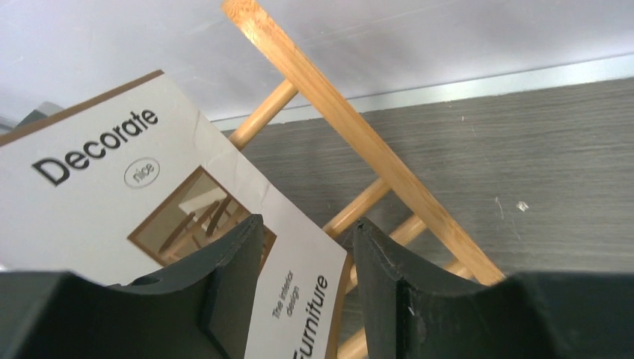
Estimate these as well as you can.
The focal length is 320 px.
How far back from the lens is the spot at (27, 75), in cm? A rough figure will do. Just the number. 41
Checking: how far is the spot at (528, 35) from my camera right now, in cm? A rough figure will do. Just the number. 26
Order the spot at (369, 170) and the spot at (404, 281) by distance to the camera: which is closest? spot at (404, 281)
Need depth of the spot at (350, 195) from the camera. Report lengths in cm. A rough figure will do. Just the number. 34
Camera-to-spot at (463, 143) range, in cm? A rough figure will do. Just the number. 30
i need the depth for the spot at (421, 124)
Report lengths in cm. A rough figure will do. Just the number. 33
